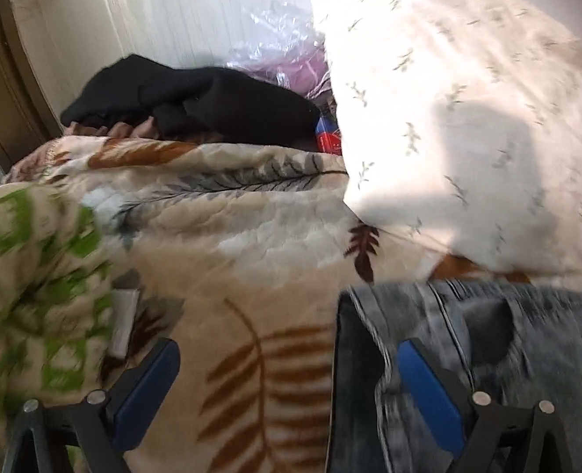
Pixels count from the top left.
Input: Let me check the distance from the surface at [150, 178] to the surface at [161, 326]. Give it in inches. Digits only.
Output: 5.8
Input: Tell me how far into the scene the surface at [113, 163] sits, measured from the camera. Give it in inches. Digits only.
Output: 8.8
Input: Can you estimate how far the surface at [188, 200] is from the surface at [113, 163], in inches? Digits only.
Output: 3.7
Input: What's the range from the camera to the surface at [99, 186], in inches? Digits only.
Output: 9.5
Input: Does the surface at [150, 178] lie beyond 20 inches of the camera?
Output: Nope.
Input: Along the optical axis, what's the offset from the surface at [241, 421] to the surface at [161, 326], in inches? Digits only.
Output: 1.7
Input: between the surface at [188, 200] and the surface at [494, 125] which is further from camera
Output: surface at [188, 200]
